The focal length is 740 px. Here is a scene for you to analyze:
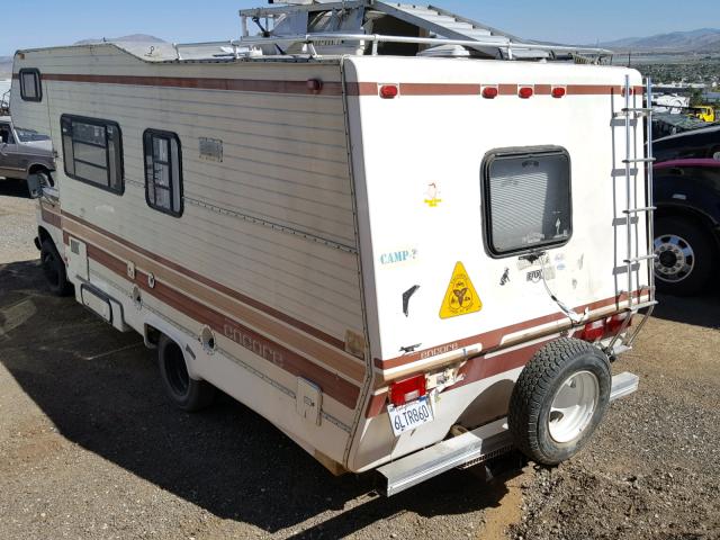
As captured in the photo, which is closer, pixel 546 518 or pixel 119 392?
pixel 546 518

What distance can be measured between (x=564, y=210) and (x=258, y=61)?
2079 millimetres

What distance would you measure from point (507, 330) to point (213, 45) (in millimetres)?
2634

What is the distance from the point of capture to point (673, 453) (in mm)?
5199

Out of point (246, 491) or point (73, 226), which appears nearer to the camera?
point (246, 491)

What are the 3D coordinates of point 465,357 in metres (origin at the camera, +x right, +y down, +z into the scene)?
(0.59, 0.49, 4.12)

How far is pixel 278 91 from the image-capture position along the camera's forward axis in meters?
4.11

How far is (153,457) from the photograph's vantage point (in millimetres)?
5277

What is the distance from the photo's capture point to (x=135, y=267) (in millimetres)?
6172

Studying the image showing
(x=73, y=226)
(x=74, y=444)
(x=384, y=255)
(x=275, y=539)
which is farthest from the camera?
(x=73, y=226)

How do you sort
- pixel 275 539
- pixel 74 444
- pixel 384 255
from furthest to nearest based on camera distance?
1. pixel 74 444
2. pixel 275 539
3. pixel 384 255

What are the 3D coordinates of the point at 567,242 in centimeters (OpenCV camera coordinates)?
(130, -17, 464)

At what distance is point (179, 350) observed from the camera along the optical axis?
19.5 feet

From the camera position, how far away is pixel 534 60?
5.03 meters

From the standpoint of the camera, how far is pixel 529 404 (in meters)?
4.17

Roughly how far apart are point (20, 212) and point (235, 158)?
11.5 meters

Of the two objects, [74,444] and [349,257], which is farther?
[74,444]

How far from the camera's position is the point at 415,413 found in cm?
404

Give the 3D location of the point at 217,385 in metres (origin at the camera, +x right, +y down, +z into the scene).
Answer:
(-1.02, 0.83, 5.30)

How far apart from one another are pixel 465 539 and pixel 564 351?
4.10 feet

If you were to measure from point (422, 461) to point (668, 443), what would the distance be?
7.31 feet

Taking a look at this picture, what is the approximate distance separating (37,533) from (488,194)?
3364 millimetres

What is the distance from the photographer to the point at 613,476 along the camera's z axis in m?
4.92
